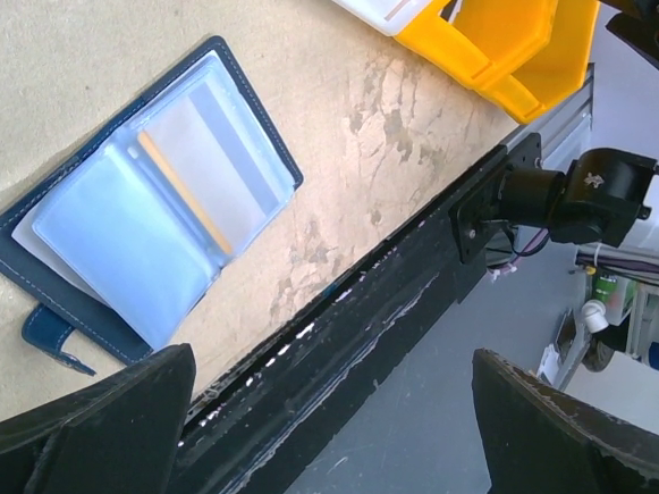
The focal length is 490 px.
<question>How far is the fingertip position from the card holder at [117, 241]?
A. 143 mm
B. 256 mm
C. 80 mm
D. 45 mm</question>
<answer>A.</answer>
